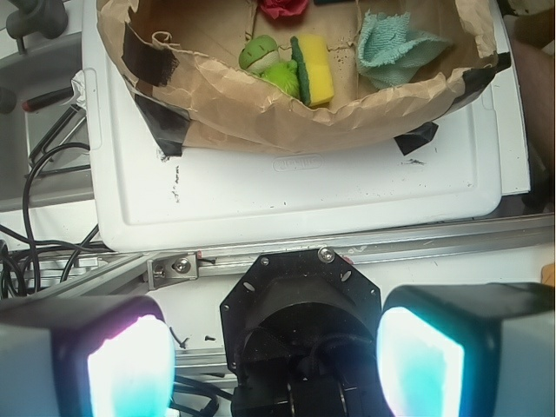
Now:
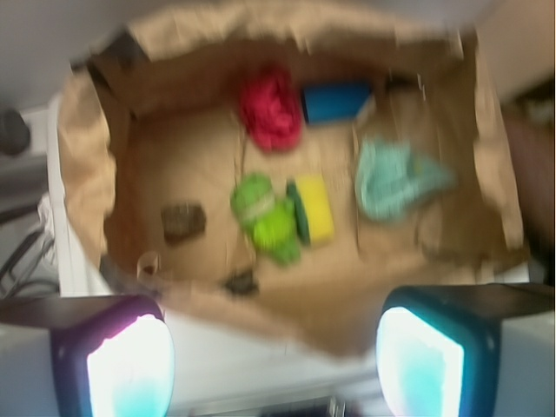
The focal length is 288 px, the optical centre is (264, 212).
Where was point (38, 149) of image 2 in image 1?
[75, 27]
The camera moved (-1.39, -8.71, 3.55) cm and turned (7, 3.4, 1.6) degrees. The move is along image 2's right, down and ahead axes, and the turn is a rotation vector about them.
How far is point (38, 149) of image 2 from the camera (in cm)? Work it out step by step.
Same point in image 1: (75, 27)
Lens distortion: too large to triangulate
Depth by eye ~ 22.1 cm
